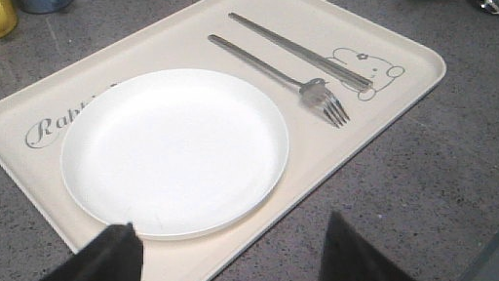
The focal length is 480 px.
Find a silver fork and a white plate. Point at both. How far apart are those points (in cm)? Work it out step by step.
Silver fork: pixel (319, 98), depth ≈ 43.6 cm
White plate: pixel (177, 151), depth ≈ 40.3 cm
Offset in the image plane ≈ 13.4 cm
Depth offset = 43.6 - 40.3 = 3.3 cm
Total distance = √(offset in the image plane² + depth offset²) = √(13.4² + 3.3²) = 13.8 cm
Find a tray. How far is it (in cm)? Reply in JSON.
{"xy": [21, 129], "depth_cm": 42.9}
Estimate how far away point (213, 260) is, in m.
0.335
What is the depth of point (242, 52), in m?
0.498
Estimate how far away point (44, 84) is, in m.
0.461
